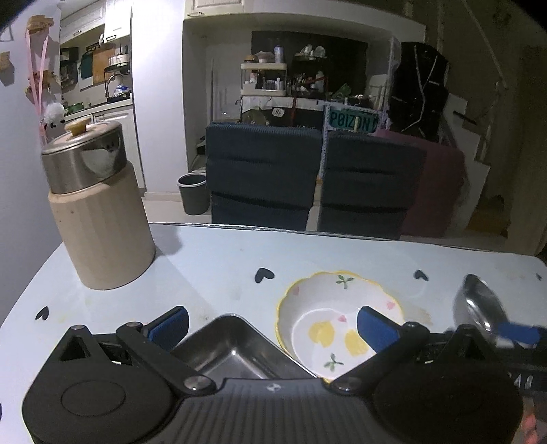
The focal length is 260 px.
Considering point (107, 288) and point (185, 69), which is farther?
point (185, 69)

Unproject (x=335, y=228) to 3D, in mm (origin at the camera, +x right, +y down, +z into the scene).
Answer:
(224, -70, 894)

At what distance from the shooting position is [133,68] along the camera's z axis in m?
1.32

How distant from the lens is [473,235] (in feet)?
6.04

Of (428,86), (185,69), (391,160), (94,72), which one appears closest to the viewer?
(391,160)

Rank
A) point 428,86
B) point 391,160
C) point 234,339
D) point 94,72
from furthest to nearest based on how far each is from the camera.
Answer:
point 94,72 → point 428,86 → point 391,160 → point 234,339

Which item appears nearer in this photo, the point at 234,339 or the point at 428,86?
the point at 234,339

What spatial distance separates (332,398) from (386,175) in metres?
0.84

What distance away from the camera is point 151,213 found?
5.966 feet

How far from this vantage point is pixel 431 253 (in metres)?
0.41

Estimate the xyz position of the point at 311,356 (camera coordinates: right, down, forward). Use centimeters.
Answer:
(4.2, 11.7, 25.9)

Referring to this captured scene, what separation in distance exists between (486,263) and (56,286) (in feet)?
2.61

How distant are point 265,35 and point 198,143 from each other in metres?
1.06

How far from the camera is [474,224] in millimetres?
1879

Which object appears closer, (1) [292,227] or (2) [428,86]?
(1) [292,227]

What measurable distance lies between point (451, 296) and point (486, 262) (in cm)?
18.6

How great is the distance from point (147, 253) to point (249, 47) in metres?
2.01

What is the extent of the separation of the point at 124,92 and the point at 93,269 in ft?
6.44

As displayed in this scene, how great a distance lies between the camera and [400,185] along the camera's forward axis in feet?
2.57

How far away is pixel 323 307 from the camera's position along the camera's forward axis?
1.018 ft

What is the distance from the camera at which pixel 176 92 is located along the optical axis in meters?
1.45

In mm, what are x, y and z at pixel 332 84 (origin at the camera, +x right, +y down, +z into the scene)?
(459, -1258, 1638)

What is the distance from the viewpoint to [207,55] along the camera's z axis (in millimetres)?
1599
